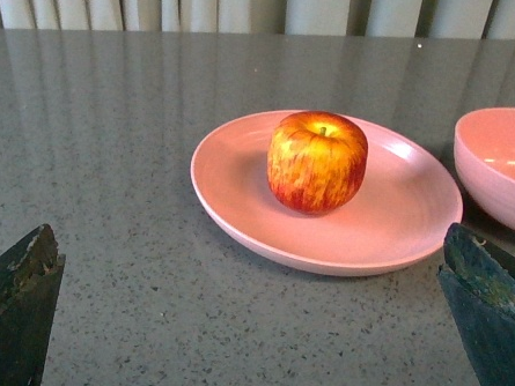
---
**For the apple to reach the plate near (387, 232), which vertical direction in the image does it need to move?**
down

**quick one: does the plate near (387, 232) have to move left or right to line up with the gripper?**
left

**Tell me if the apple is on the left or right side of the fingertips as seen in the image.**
right

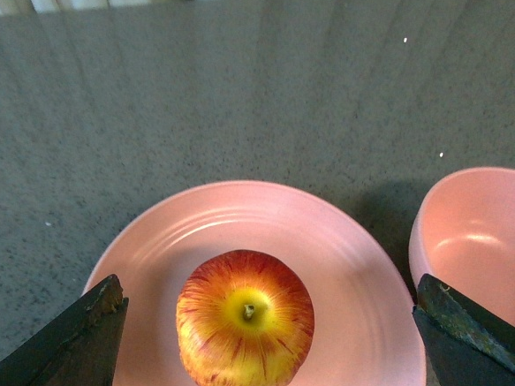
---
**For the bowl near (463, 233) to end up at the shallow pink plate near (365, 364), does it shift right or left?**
left

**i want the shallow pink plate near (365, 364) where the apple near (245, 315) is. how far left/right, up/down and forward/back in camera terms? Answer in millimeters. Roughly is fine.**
left: 73, up: 43, back: 45

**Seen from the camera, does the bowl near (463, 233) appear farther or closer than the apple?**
farther

